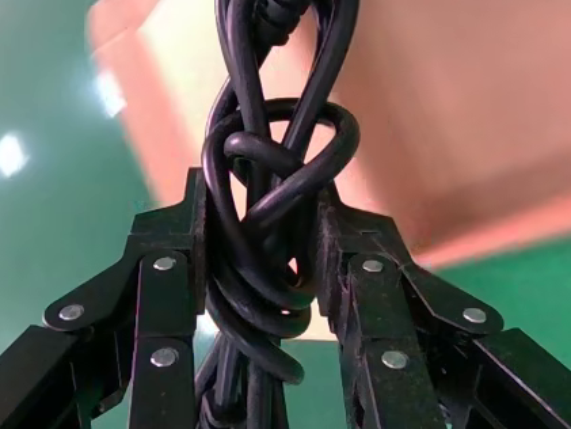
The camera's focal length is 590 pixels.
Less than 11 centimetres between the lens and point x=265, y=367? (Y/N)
N
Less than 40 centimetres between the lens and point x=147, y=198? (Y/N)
N
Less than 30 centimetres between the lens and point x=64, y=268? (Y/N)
N
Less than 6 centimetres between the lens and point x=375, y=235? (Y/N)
N
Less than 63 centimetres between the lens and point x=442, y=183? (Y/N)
Y
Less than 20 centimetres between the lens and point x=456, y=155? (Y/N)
N
